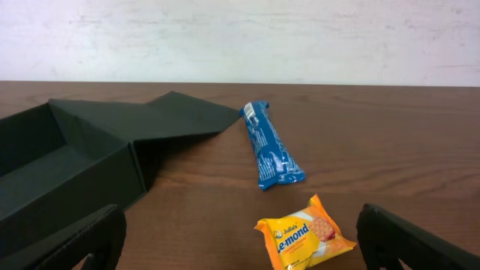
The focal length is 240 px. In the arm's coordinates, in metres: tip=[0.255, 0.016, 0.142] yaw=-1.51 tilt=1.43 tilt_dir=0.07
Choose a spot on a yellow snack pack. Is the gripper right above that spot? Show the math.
Yellow snack pack: pixel (305, 240)
Where the gripper would land: below the image
Offset right in the image ~ 0.058 m
Offset up in the image ~ 0.080 m
Image right, in the arm's axes = (cos(yaw), sin(yaw)) = (cos(-1.51), sin(-1.51)) = (0.061, -0.998)
Image up, in the arm's axes = (-sin(yaw), cos(yaw)) = (0.998, 0.061)
Move = offset right * image right + offset up * image up = 0.058 * (0.061, -0.998) + 0.080 * (0.998, 0.061) = (0.083, -0.053) m
New position = tip + move = (0.255, 0.016) + (0.083, -0.053) = (0.338, -0.037) m
Length of the move = sqrt(0.083**2 + (-0.053)**2) = 0.098 m
Lined up (within 0.02 m)? 0.098 >= 0.02, so no
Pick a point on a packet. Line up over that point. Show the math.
Packet: pixel (279, 169)
Where the gripper would land: below the image
Offset right in the image ~ 0.044 m
Offset up in the image ~ 0.169 m
Image right, in the arm's axes = (cos(yaw), sin(yaw)) = (cos(-1.51), sin(-1.51)) = (0.061, -0.998)
Image up, in the arm's axes = (-sin(yaw), cos(yaw)) = (0.998, 0.061)
Move = offset right * image right + offset up * image up = 0.044 * (0.061, -0.998) + 0.169 * (0.998, 0.061) = (0.171, -0.034) m
New position = tip + move = (0.255, 0.016) + (0.171, -0.034) = (0.426, -0.018) m
Length of the move = sqrt(0.171**2 + (-0.034)**2) = 0.174 m
Lined up before the move (within 0.02 m)? 0.174 >= 0.02, so no
